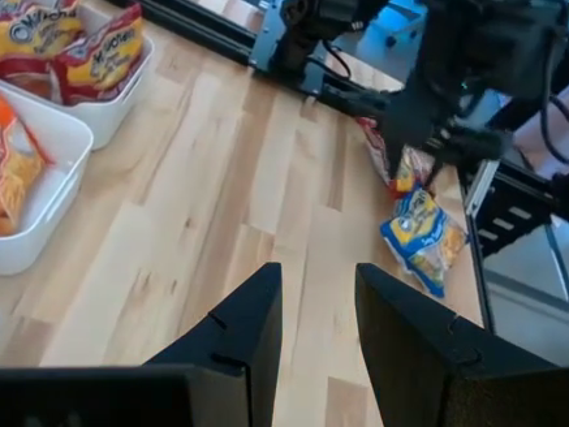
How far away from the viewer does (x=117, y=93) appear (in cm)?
44.2

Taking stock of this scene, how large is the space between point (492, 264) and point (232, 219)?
5.837 ft

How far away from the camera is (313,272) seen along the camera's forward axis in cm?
50.9

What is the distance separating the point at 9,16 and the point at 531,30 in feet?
1.55

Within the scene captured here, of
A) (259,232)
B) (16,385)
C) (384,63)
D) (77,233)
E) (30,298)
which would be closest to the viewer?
(16,385)

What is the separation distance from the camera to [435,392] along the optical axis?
0.209 ft

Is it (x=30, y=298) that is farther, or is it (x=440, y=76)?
(x=440, y=76)

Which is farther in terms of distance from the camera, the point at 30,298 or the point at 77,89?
the point at 77,89

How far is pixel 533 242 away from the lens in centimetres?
217.8

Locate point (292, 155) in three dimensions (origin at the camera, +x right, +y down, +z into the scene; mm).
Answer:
(11, -84, 612)

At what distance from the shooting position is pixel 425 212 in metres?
0.58

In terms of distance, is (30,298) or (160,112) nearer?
(30,298)

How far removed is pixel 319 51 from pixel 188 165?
378mm

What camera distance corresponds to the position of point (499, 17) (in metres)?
0.37

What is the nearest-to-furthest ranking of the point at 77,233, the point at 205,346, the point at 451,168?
the point at 205,346, the point at 77,233, the point at 451,168

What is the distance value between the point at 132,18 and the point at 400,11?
329.9cm

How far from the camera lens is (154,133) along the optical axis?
52.6 centimetres

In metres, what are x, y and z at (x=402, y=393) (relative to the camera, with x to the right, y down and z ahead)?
(0.021, 0.033, 0.076)

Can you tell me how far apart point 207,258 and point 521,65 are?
35.0 centimetres

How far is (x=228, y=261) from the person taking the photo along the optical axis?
0.47 meters

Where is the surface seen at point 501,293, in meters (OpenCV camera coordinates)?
(0.953, 0.351, 1.854)

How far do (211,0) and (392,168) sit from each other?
0.47m

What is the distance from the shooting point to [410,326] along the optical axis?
72mm
